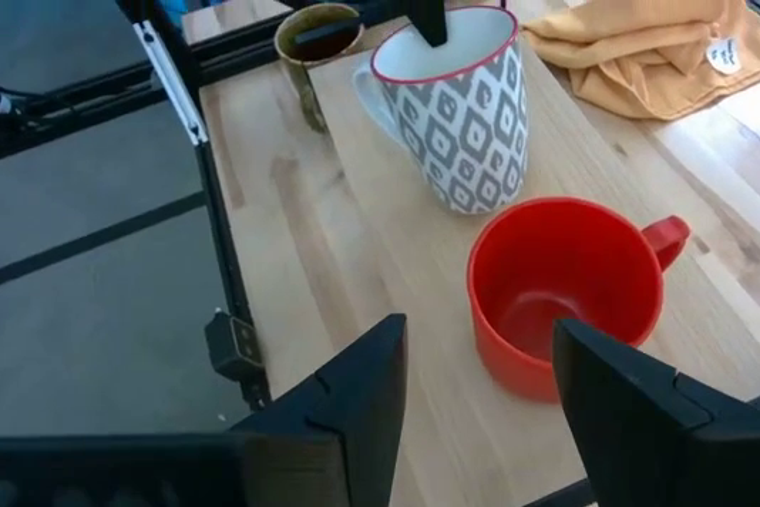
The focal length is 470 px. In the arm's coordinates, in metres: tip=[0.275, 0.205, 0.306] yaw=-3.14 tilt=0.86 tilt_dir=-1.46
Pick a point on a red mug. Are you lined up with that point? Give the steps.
Red mug: at (565, 291)
Where the gripper would land if lowered vertically: (506, 435)
Gap right in the image ≈ 0.040 m
Gap up in the image ≈ 0.078 m
Image right, in the arm's axes = (cos(yaw), sin(yaw)) = (cos(-3.14), sin(-3.14)) = (-1.000, -0.002)
Image up, in the arm's axes = (-sin(yaw), cos(yaw)) = (0.002, -1.000)
Move = gap right × image right + gap up × image up = 0.040 × (-1.000, -0.002) + 0.078 × (0.002, -1.000) = (-0.040, -0.078) m
Goal = tip + move = (0.275, 0.205) + (-0.040, -0.078) = (0.235, 0.127) m
Distance to move = √((-0.040)² + (-0.078)²) = 0.088 m
Lined up (within 0.02 m)? 0.088 ≥ 0.02, so no
